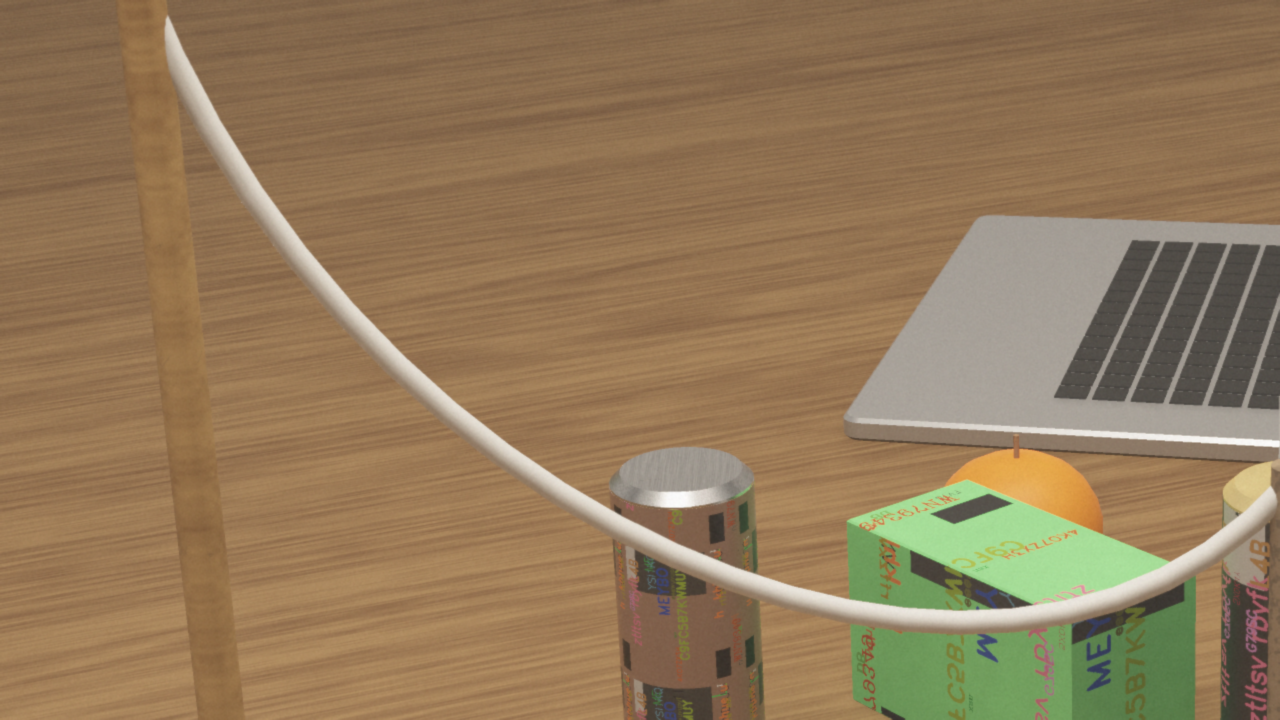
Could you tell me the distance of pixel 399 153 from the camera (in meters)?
2.039

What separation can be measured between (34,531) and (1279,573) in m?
0.701

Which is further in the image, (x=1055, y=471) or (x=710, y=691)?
(x=1055, y=471)

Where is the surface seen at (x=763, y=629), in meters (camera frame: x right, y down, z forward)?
(0.053, 0.115, 1.272)

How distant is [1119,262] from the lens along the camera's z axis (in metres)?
1.684

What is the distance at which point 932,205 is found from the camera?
185.2cm

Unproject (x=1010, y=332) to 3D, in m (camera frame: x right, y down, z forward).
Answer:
(0.197, -0.015, 1.581)

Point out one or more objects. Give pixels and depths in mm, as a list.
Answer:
- box (1012, 568): 1122 mm

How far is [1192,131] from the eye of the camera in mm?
1980

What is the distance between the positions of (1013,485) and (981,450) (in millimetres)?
212

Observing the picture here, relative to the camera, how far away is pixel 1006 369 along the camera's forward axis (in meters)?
1.527

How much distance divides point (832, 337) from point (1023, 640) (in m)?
0.538

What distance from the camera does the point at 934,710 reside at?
115.8cm

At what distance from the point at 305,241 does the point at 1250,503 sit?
93.3cm

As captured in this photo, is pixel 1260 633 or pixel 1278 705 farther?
pixel 1260 633

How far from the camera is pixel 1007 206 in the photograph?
6.040 ft

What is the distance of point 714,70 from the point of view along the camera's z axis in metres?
2.213

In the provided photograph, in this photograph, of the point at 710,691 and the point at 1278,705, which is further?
the point at 710,691
